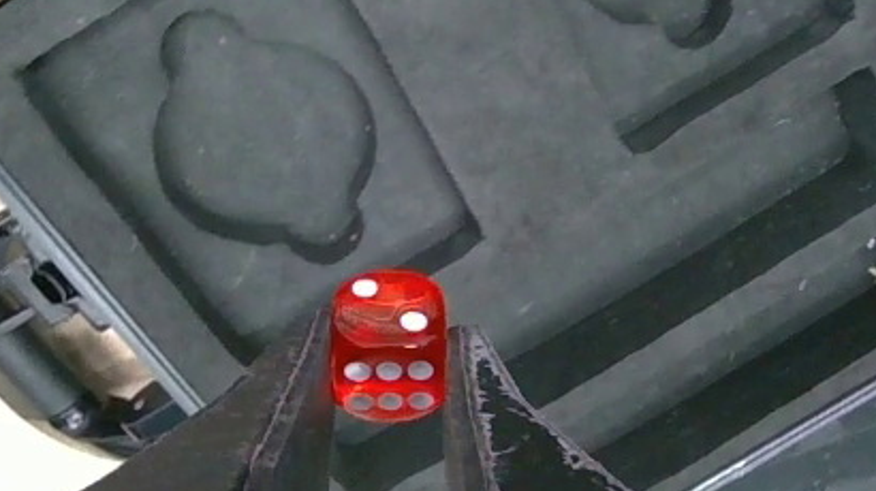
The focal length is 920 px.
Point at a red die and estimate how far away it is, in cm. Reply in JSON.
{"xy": [392, 302], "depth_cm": 13.9}
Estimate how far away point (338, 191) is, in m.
0.234
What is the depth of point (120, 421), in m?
0.250
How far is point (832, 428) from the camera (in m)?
0.356
